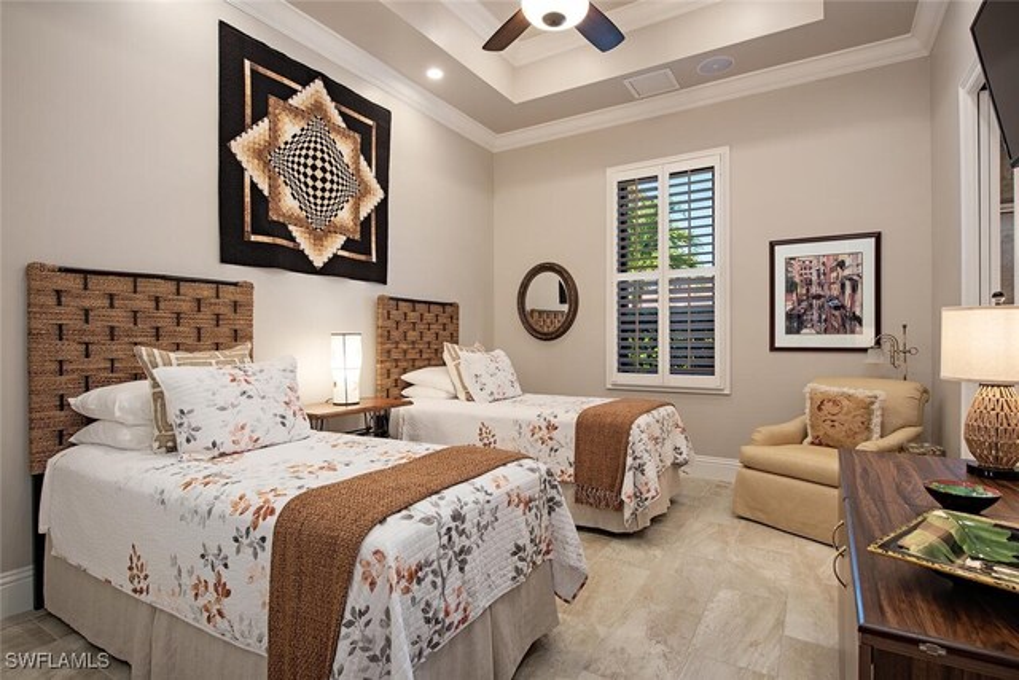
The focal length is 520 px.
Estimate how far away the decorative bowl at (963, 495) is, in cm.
127.3
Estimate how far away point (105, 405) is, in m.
2.16
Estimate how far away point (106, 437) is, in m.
2.13
